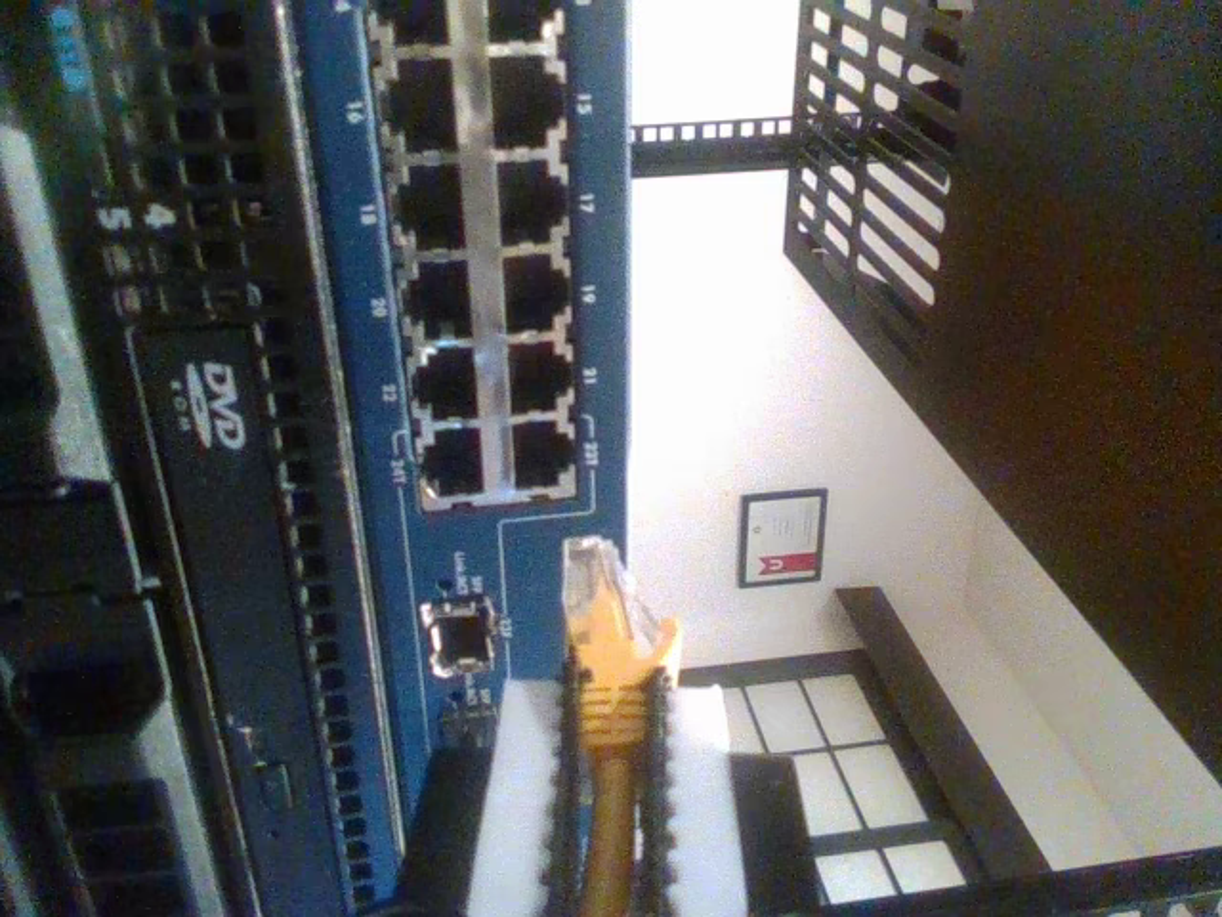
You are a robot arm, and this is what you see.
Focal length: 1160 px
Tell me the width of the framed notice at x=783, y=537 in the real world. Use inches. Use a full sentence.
The real width of the framed notice at x=783, y=537 is roughly 10.3in.
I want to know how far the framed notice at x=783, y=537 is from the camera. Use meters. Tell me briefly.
The framed notice at x=783, y=537 sits 3.524m from the camera.
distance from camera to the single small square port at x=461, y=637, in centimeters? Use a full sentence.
The camera sees the single small square port at x=461, y=637 at a depth of 20.2cm.
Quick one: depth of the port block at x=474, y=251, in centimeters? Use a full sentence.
Seen from the camera, the port block at x=474, y=251 lies at a depth of 16.9cm.
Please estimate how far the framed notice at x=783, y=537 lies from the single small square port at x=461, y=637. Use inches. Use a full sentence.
The Euclidean distance from the framed notice at x=783, y=537 to the single small square port at x=461, y=637 measures 132.6in.
